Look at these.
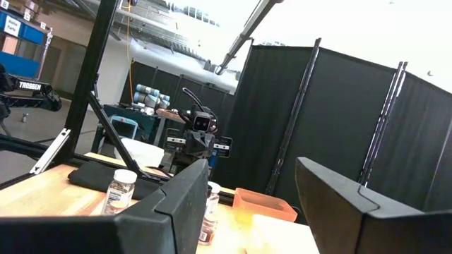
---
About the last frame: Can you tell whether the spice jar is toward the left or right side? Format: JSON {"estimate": "left"}
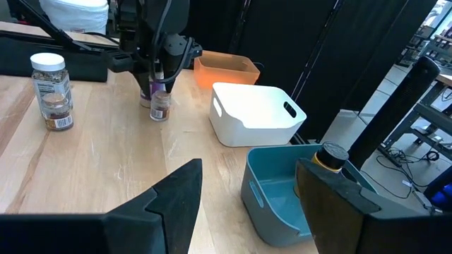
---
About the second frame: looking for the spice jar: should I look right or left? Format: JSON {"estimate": "left"}
